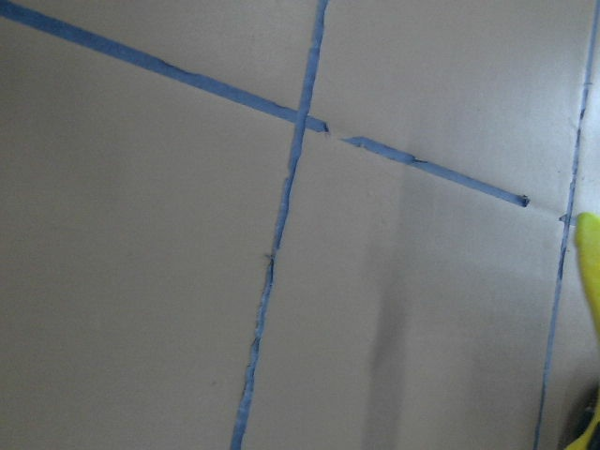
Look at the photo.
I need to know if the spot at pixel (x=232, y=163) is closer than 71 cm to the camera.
yes
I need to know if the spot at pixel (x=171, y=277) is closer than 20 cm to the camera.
no
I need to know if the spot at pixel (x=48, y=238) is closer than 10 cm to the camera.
no
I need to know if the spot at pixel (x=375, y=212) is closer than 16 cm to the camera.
no
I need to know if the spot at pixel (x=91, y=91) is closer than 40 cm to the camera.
yes
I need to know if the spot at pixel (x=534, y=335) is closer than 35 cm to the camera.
no
